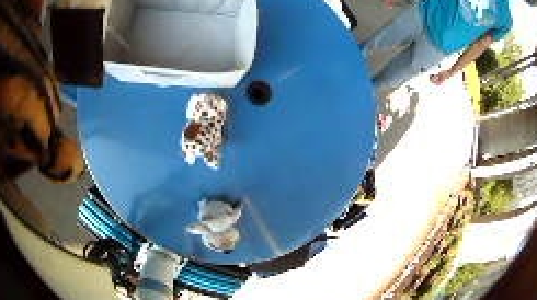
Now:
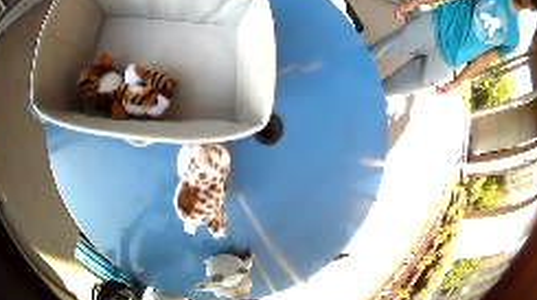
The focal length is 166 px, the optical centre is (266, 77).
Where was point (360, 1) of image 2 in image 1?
[362, 2]
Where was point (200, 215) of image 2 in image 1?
[199, 145]
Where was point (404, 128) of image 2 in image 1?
[408, 125]
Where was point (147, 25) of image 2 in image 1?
[169, 14]
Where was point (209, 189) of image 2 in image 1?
[208, 125]
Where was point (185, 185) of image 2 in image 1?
[191, 122]
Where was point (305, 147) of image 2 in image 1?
[290, 112]
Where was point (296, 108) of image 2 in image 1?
[283, 79]
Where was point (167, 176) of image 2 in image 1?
[178, 124]
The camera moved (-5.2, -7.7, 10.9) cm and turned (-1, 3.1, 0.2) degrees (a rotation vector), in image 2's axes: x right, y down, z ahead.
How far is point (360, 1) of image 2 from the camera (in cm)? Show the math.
Match in image 1: (362, 2)
Lens distortion: too large to triangulate
Depth: about 208.9 cm
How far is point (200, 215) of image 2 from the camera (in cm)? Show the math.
Match in image 1: (199, 145)
Lens distortion: too large to triangulate
Depth: about 19.6 cm
